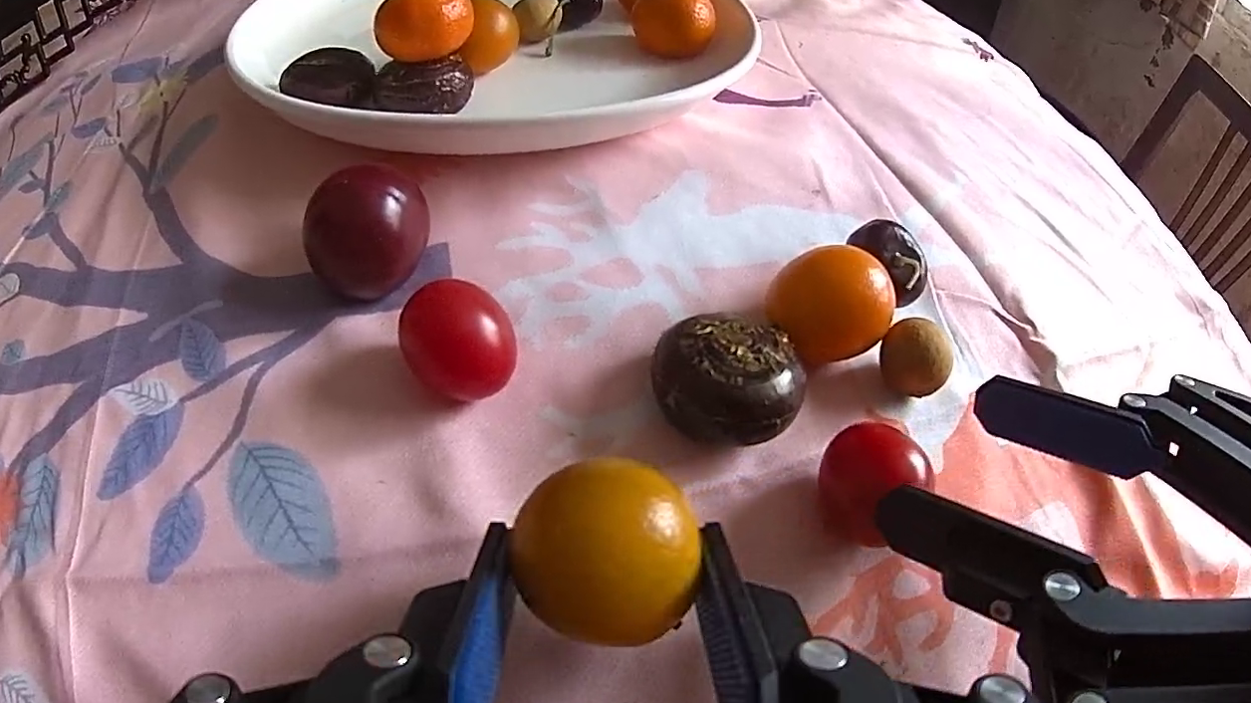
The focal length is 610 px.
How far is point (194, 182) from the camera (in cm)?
20.2
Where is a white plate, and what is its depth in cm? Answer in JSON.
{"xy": [599, 89], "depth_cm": 24.9}
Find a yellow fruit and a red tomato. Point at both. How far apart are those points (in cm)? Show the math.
Yellow fruit: at (604, 539), depth ~ 10.0 cm
Red tomato: at (454, 332), depth ~ 14.8 cm
Gap in the image plane ~ 5.3 cm
Depth gap = 14.8 - 10.0 = 4.8 cm
Total distance = sqrt(gap in the image plane**2 + depth gap**2) = sqrt(5.3**2 + 4.8**2) = 7.2 cm
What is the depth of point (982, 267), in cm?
22.0
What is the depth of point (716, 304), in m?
0.192
